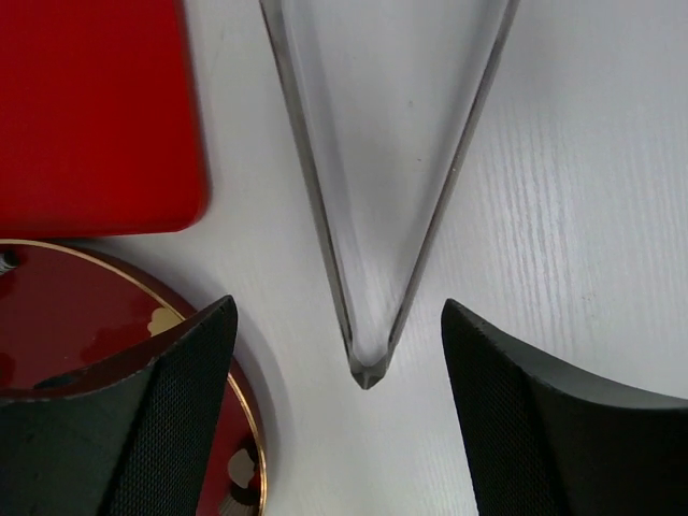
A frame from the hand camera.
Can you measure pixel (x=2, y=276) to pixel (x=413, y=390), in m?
0.293 metres
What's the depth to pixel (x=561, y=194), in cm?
22.4 centimetres
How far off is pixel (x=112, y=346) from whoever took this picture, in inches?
11.5 inches
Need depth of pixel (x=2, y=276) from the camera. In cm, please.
29.2 centimetres
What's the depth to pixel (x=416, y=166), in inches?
9.2 inches
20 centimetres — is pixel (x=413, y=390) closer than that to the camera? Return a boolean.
false
